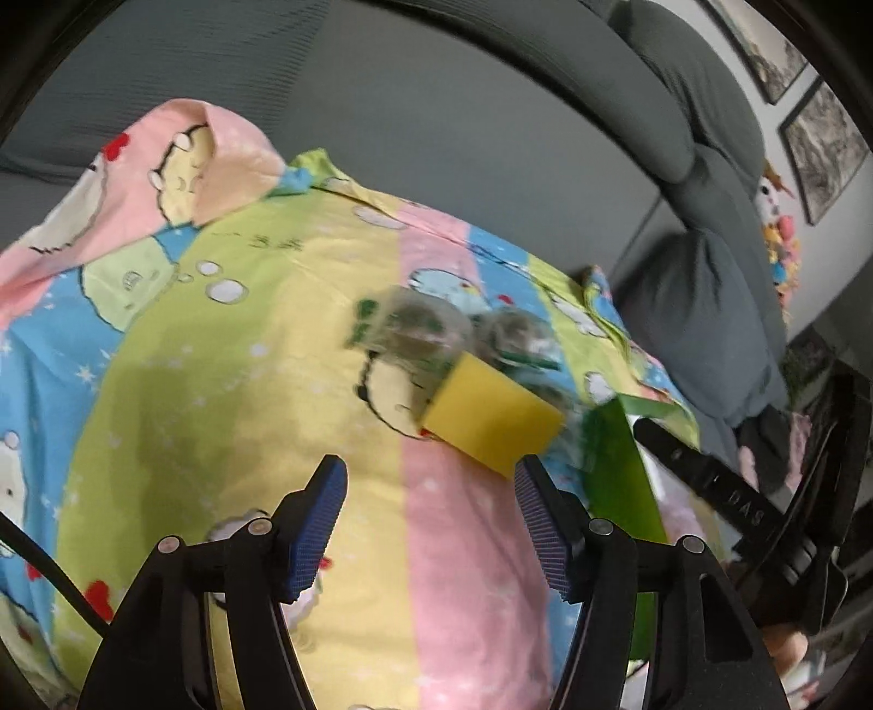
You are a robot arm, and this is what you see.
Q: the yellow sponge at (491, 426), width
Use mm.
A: 65 mm
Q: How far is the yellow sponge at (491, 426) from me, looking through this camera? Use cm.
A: 24.2 cm
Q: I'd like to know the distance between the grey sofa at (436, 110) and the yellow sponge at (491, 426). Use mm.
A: 476 mm
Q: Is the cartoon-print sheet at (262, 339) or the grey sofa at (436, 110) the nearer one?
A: the cartoon-print sheet
